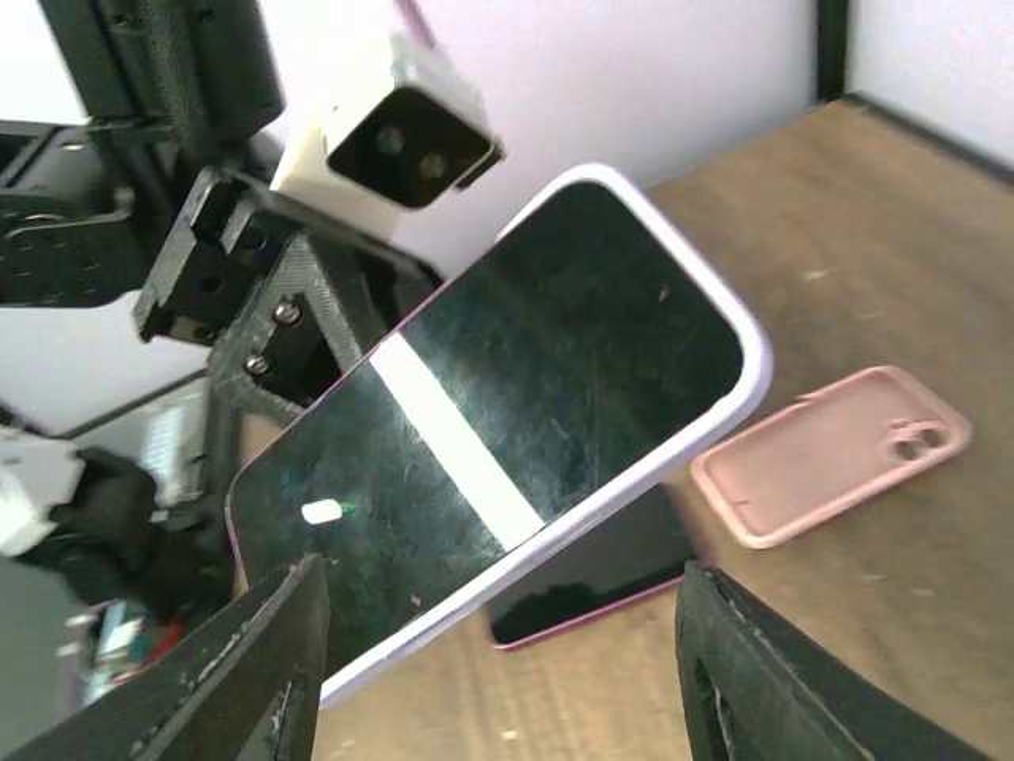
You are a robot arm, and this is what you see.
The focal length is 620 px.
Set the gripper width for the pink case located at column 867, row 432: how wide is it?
3.2 inches

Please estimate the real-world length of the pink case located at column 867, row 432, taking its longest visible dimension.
6.4 inches

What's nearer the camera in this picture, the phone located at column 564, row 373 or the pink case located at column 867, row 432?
the phone

